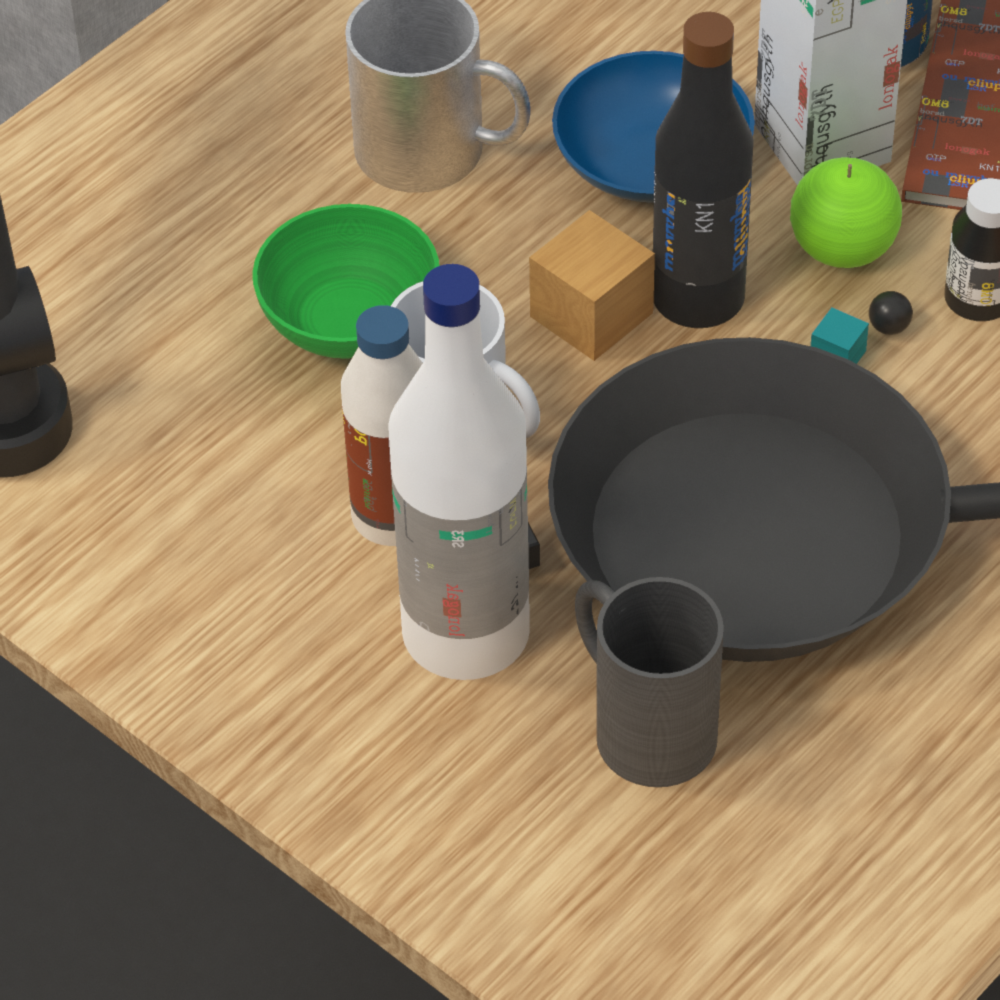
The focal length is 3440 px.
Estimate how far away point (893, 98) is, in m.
2.235
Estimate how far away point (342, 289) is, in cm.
221.4
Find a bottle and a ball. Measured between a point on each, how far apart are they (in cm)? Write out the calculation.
Bottle: pixel (702, 185), depth: about 209.2 cm
Ball: pixel (890, 312), depth: about 216.5 cm
Gap in the image plane: about 14.3 cm
Depth gap = 216.5 - 209.2 = 7.3 cm
Total distance = sqrt(gap in the image plane^2 + depth gap^2) = sqrt(14.3^2 + 7.3^2) = 16.1 cm
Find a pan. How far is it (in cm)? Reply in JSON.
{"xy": [758, 489], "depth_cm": 210.3}
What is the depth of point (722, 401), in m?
2.138
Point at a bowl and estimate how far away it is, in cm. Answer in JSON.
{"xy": [337, 272], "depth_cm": 221.8}
